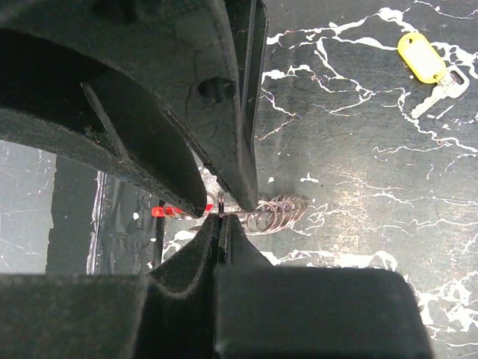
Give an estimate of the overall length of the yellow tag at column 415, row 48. Roughly 48 mm
